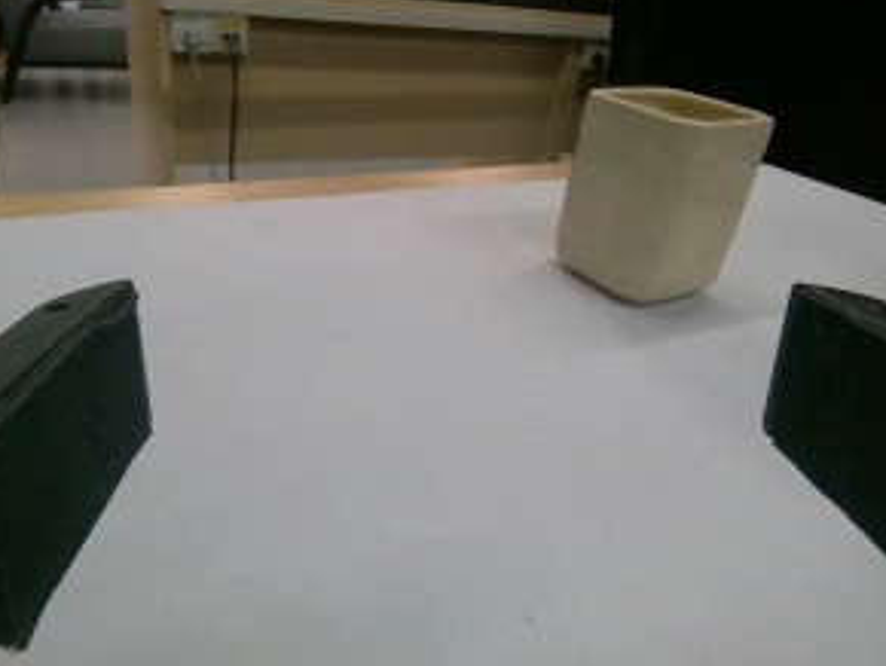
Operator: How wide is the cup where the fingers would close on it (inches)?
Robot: 3.9 inches
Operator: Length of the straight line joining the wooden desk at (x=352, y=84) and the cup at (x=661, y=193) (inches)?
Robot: 58.7 inches
